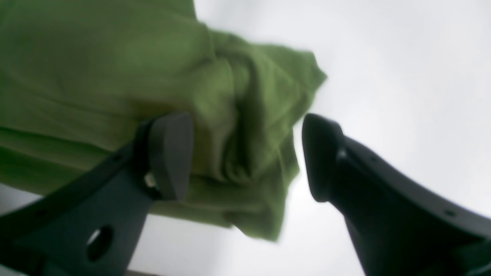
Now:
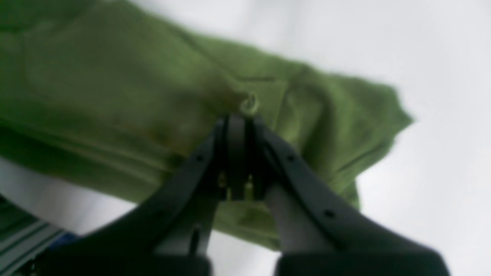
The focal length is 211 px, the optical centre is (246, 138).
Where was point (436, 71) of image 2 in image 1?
[353, 53]
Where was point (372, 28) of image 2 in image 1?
[297, 19]
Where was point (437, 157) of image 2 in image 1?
[365, 126]
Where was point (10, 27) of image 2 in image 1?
out of view
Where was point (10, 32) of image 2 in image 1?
out of view
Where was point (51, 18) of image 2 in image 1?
out of view
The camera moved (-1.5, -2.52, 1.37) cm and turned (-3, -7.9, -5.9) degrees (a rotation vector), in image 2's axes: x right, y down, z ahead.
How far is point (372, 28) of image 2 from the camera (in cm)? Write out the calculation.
Same point in image 1: (297, 19)
Lens distortion: small
Without the rotation = (297, 19) rotated by (3, 7.9, 5.9) degrees = (345, 6)
Parallax in x = 345 - 372 = -27 px
Pixels from centre = 345 - 246 = 99 px
Depth = (focal length * move right - pixels from centre * move ahead) / parallax = (211 * (-1.5) - 99 * 1.37) / (-27) = (-316.5 - 135.63) / (-27) = -452.13 / (-27) = 16.7 cm
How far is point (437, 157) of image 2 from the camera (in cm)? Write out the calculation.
Same point in image 1: (365, 126)
Lens distortion: small
Without the rotation = (365, 126) rotated by (3, 7.9, 5.9) degrees = (409, 128)
Parallax in y = 128 - 157 = -29 px
Pixels from centre = 128 - 138 = -10 px
Depth = (focal length * move down - pixels from centre * move ahead) / parallax = (211 * (-2.52) - (-10) * 1.37) / (-29) = (-531.72 - (-13.7)) / (-29) = -518.02 / (-29) = 17.9 cm
